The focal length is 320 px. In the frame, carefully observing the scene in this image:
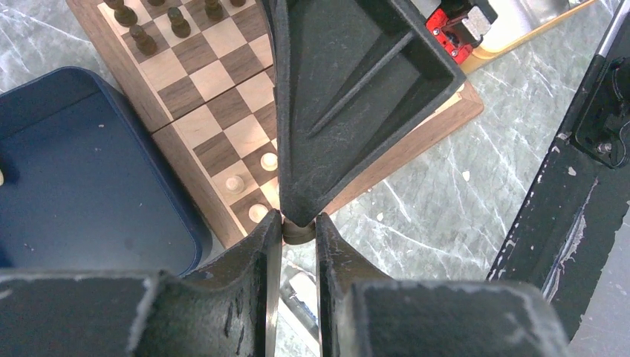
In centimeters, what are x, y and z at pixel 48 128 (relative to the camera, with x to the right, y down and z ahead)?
(-23.8, -4.7, 28.4)

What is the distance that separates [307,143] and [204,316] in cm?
8.3

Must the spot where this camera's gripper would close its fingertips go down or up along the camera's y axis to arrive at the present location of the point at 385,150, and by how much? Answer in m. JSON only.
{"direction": "up", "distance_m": 0.028}

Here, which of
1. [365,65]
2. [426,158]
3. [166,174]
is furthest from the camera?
[426,158]

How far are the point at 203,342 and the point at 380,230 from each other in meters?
0.297

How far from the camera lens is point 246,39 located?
11.57 inches

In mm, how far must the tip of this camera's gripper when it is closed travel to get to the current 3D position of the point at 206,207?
155

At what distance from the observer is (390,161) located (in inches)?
12.05

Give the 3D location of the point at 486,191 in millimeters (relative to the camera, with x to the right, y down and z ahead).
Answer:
(187, 12, 345)

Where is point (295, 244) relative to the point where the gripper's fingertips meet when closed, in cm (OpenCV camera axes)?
(-0.2, 0.9, -1.4)

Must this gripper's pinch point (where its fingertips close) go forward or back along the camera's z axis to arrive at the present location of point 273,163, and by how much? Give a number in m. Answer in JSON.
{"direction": "forward", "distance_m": 0.134}

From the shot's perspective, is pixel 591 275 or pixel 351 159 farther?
pixel 591 275

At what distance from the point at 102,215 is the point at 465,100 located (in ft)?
1.189

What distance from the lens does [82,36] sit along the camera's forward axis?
29.7cm

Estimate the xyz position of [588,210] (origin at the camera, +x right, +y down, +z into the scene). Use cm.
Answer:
(30.9, 3.3, 35.8)

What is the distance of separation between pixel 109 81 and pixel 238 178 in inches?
6.16

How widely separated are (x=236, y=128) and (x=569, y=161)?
0.369 m

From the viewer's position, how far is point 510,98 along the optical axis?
0.359m

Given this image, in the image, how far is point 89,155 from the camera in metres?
0.288

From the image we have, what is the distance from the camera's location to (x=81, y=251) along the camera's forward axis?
281mm

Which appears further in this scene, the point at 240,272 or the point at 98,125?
the point at 98,125

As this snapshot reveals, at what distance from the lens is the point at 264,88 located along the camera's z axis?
292 mm

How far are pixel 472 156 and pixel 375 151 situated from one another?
10.92 inches

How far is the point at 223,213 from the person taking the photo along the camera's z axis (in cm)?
27.9

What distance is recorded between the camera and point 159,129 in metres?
0.276

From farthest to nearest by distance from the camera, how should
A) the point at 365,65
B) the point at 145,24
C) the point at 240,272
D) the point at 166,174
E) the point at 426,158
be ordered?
the point at 426,158, the point at 145,24, the point at 166,174, the point at 365,65, the point at 240,272

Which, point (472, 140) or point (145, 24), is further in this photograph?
point (472, 140)
